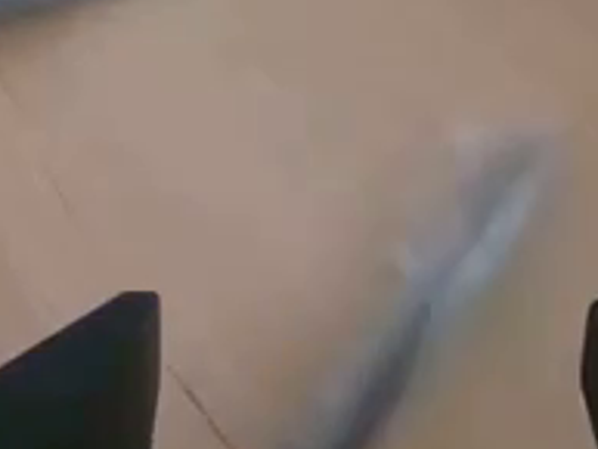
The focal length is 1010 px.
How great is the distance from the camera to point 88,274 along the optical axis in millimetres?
168

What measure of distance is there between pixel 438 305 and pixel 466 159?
2.4 cm

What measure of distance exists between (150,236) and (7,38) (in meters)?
0.044

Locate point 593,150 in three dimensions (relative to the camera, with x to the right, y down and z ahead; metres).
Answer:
(0.048, -0.012, 0.163)

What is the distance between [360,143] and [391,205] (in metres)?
0.011

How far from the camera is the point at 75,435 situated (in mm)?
78

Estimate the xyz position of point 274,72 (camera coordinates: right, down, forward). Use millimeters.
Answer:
(-4, -26, 169)

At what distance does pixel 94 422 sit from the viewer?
82 millimetres

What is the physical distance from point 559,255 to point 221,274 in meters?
0.054

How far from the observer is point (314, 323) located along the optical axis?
16.4 centimetres

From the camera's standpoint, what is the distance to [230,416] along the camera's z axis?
164 millimetres

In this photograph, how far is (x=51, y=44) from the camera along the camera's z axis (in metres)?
0.173

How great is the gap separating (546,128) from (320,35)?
40 mm

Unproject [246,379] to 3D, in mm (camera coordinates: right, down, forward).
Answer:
(-9, 25, 164)

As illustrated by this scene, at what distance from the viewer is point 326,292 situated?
0.165 metres

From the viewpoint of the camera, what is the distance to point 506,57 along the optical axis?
6.53 inches

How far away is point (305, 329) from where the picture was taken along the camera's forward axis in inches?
6.47
